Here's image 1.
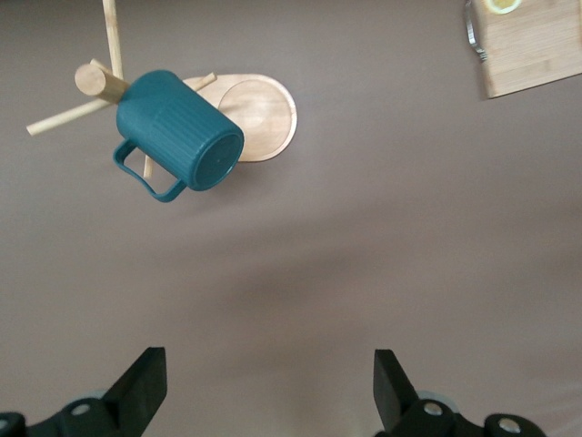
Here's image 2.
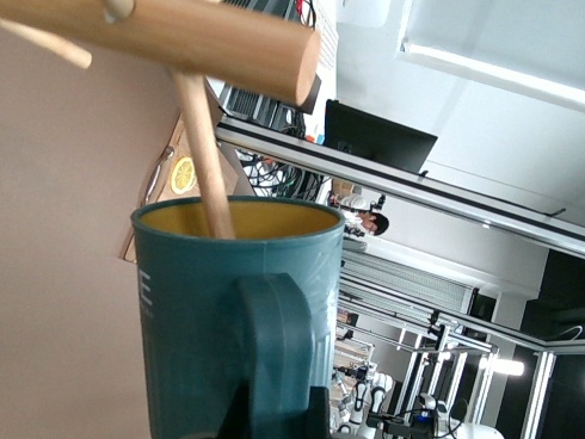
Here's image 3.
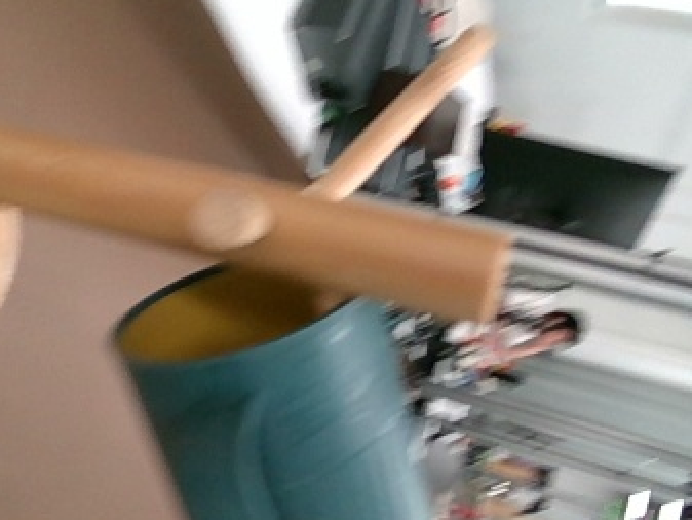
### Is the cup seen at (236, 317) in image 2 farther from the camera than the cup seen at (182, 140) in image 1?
No.

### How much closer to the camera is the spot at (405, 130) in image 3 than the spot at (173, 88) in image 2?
0.431 m.

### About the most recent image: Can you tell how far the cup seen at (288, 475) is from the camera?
0.205 m.

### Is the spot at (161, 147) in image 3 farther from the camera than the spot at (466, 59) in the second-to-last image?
No.

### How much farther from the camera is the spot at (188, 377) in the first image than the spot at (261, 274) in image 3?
0.420 m.

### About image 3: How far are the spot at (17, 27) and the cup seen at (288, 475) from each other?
0.325 m.

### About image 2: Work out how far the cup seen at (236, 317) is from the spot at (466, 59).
3.370 m.

